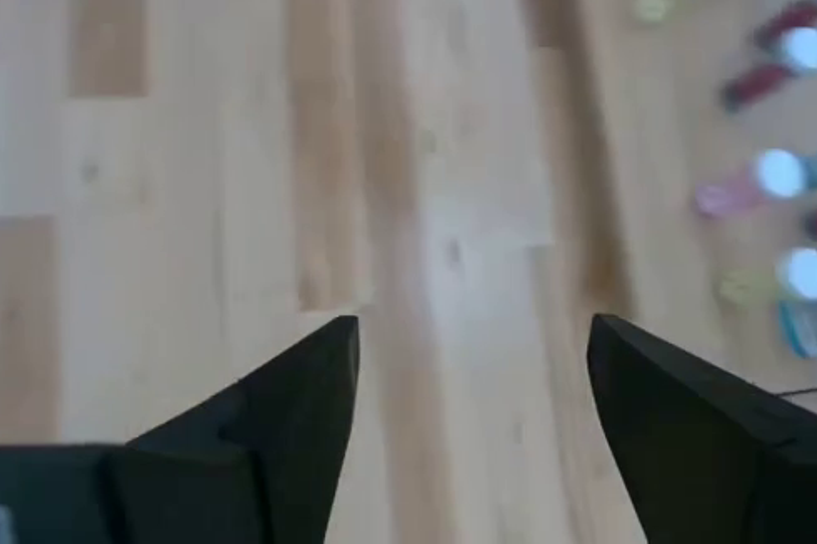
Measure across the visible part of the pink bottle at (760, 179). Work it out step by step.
True size ≈ 6.4 cm
Edges: (696, 199), (805, 166)
Size in pixels = √((805 - 696)² + (199 - 166)²) = 114 px
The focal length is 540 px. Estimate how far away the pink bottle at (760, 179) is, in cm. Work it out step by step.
Depth = focal length · true size / size in pixels = 540 · 6.4 / 114 = 30.3 cm
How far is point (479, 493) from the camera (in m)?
0.332
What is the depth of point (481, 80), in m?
0.388
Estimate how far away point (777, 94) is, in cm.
37.3
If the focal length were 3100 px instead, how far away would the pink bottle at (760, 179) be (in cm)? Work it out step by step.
Depth = focal length · true size / size in pixels = 3100 · 6.4 / 114 = 174.0 cm
